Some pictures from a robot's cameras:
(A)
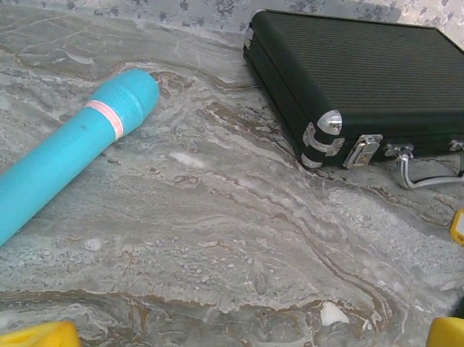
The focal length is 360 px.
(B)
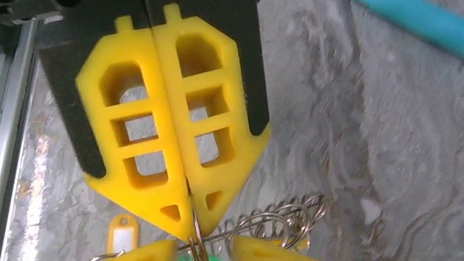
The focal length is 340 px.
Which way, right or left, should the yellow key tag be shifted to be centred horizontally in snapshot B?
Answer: right
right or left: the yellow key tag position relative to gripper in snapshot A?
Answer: right
